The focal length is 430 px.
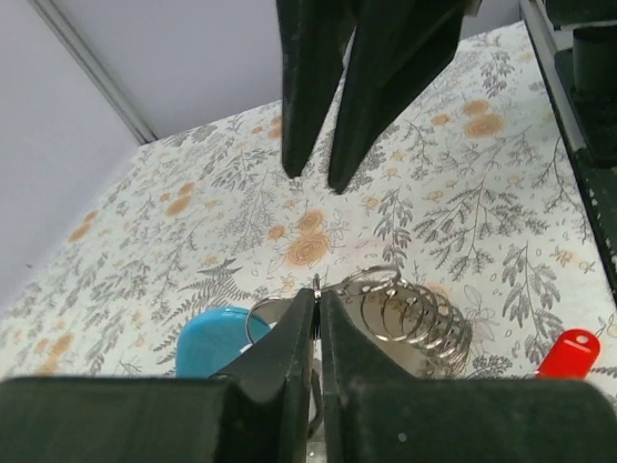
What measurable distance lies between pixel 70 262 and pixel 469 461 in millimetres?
693

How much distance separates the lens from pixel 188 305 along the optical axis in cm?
43.2

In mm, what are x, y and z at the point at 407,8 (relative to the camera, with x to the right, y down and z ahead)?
(29, -65, 126)

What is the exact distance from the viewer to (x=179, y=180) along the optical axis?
668 mm

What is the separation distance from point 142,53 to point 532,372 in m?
0.81

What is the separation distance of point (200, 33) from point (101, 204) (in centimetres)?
33.4

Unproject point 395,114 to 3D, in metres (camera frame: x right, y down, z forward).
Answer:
(0.034, -0.045, 0.166)

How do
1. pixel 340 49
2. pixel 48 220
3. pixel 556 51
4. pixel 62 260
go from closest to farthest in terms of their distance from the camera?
pixel 340 49 < pixel 556 51 < pixel 62 260 < pixel 48 220

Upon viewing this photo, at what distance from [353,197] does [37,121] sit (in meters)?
0.58

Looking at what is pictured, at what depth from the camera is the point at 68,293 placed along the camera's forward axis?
55.9 cm

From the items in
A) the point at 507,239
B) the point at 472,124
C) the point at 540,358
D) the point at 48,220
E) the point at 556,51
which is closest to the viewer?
the point at 540,358

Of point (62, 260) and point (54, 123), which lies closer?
point (62, 260)

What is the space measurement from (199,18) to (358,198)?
492 millimetres

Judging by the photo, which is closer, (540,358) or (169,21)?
(540,358)

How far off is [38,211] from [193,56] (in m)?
0.37

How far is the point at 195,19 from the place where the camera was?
0.73 m

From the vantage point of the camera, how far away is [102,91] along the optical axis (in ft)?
2.79

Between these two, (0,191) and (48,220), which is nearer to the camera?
(0,191)

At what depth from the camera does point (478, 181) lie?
0.38 meters

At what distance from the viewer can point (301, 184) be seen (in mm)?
505

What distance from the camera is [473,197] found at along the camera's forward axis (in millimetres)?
369

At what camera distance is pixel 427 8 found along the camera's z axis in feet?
0.49

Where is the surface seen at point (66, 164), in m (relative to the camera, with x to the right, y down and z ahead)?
(-0.417, -0.115, 0.759)
